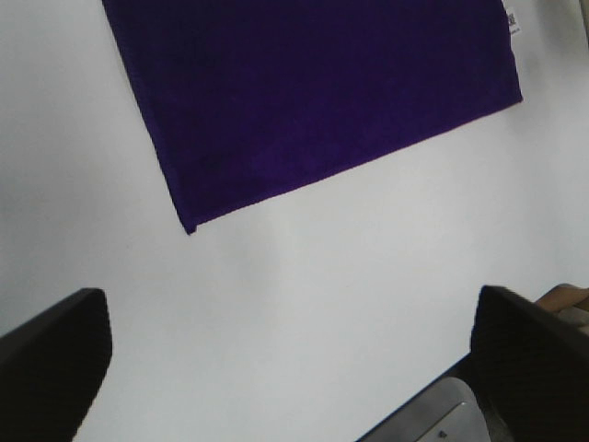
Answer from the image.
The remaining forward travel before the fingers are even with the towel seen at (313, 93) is 194 mm.
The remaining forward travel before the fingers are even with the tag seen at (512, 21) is 331 mm.
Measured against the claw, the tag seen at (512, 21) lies right.
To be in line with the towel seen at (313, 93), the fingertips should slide 16 mm to the right.
